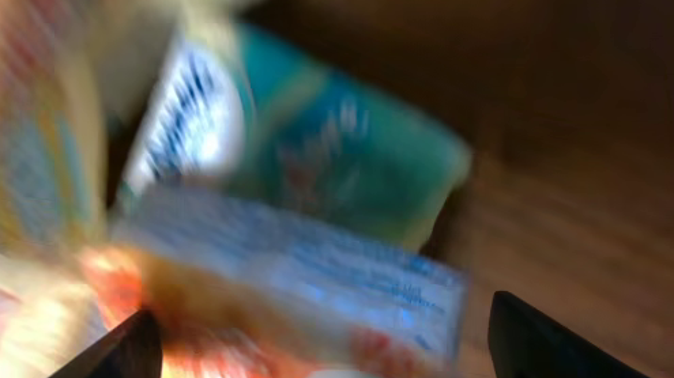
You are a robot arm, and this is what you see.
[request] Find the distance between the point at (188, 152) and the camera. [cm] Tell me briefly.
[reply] Looking through the camera, the point at (188, 152) is about 9.9 centimetres away.
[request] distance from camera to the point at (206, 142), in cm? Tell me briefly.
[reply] Relative to the camera, the point at (206, 142) sits at a depth of 9.9 centimetres.
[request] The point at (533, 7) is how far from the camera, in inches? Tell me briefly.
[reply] In camera coordinates, the point at (533, 7) has a depth of 4.8 inches.
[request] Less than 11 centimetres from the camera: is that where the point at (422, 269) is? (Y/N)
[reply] Y.
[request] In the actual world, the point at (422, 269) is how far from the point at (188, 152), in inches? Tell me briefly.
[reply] Measured point to point, the point at (422, 269) and the point at (188, 152) are 2.3 inches apart.
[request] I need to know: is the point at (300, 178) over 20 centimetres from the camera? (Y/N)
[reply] N.
